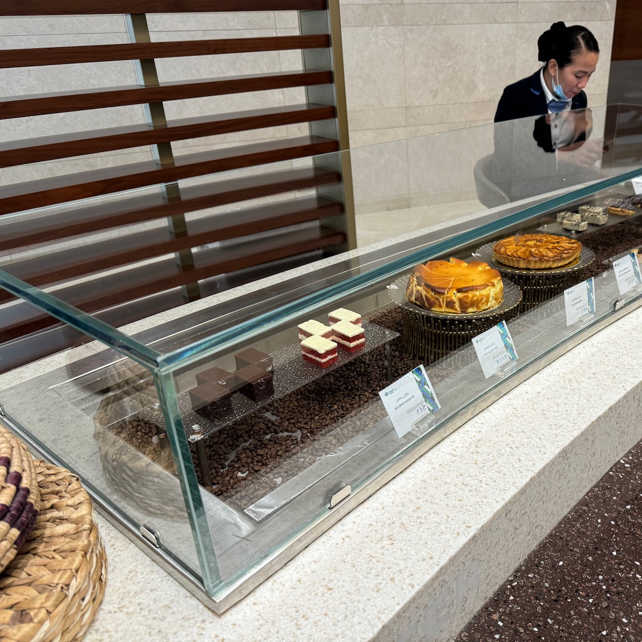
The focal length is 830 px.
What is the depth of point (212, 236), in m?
1.978
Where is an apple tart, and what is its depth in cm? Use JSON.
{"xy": [536, 251], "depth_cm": 226.2}
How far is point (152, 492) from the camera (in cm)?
159.9
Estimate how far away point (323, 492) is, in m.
1.676
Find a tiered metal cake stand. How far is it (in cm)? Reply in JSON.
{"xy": [446, 324], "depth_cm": 199.6}
